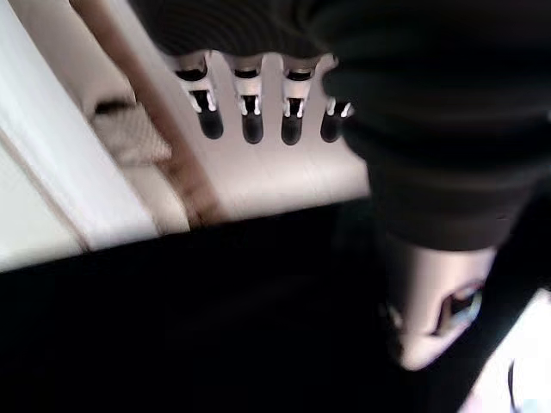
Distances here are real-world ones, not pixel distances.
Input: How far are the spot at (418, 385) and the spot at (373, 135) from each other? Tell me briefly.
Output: roughly 0.134 m
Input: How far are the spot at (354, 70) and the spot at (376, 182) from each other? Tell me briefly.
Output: roughly 0.030 m
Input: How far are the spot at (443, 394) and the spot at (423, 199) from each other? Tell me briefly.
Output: roughly 0.123 m
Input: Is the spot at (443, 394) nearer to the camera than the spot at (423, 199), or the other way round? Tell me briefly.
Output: the spot at (423, 199)
